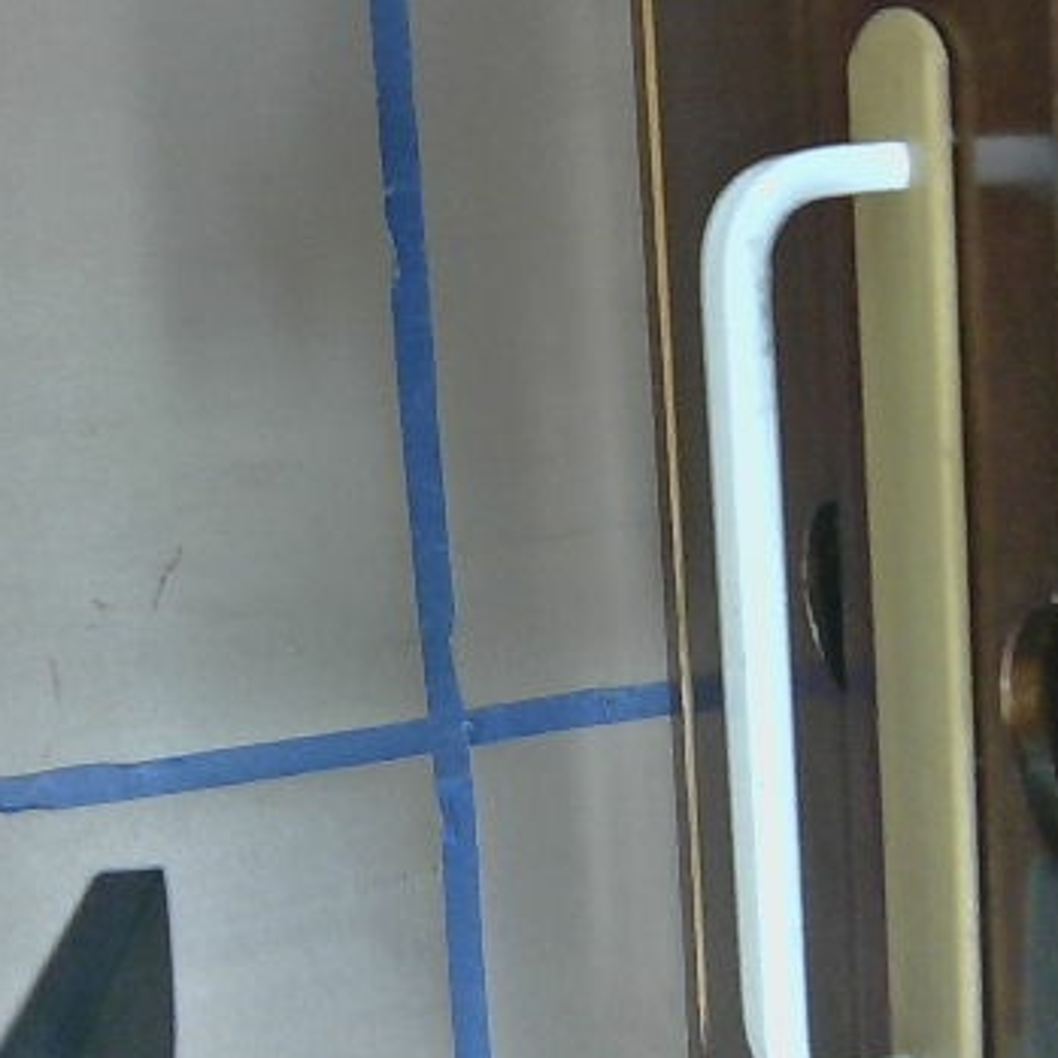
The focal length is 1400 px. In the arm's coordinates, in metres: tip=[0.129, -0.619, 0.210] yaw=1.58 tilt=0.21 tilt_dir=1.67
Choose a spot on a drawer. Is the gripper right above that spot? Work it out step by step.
Drawer: pixel (880, 413)
Where the gripper would land: (358, 538)
Error right in the image ≈ 0.074 m
Error up in the image ≈ 0.045 m
Image right, in the arm's axes = (cos(yaw), sin(yaw)) = (cos(1.58), sin(1.58)) = (-0.009, 1.000)
Image up, in the arm's axes = (-sin(yaw), cos(yaw)) = (-1.000, -0.009)
Move = error right · image right + error up · image up = 0.074 · (-0.009, 1.000) + 0.045 · (-1.000, -0.009) = (-0.046, 0.074) m
Target = tip + move = (0.129, -0.619) + (-0.046, 0.074) = (0.083, -0.545) m
Distance to move = √((-0.046)² + 0.074²) = 0.087 m
Lined up (within 0.02 m)? 0.087 ≥ 0.02, so no
